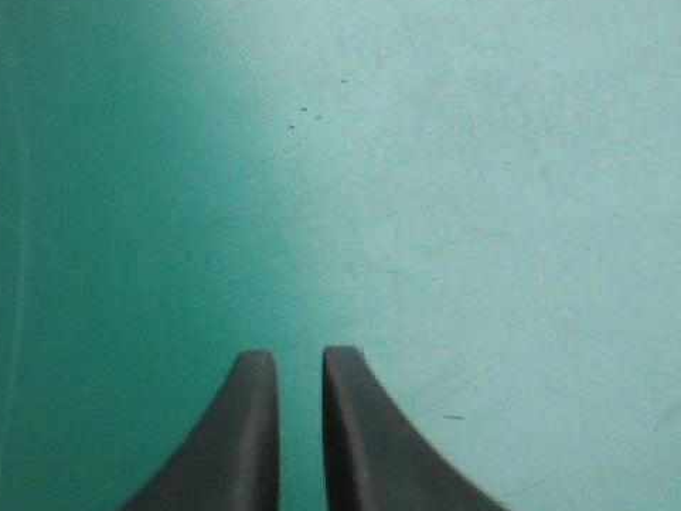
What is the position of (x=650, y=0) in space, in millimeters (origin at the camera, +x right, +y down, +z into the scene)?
(166, -138, 387)

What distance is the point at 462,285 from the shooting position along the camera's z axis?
35.0 centimetres

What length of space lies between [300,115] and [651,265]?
190mm

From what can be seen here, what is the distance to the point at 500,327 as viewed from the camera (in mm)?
343

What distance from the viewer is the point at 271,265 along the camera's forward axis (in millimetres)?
358

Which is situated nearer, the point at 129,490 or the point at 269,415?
the point at 269,415

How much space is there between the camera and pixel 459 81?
1.249ft

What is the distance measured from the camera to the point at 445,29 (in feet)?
1.280

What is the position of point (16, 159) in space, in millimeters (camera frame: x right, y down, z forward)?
(-183, -54, 384)

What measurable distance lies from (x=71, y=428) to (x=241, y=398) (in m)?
0.279

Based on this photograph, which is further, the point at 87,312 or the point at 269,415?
the point at 87,312

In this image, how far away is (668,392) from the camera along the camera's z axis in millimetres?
332

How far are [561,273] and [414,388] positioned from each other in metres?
0.091

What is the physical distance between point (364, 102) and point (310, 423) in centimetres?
17.2

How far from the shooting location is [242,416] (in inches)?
3.66

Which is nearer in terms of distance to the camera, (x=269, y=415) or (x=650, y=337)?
(x=269, y=415)

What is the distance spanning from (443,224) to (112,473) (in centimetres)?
20.2

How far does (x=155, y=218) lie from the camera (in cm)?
36.9

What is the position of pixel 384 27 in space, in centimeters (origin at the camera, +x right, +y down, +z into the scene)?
(2.5, -12.9, 39.3)

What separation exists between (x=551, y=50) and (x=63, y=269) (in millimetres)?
286

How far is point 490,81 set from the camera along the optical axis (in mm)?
380
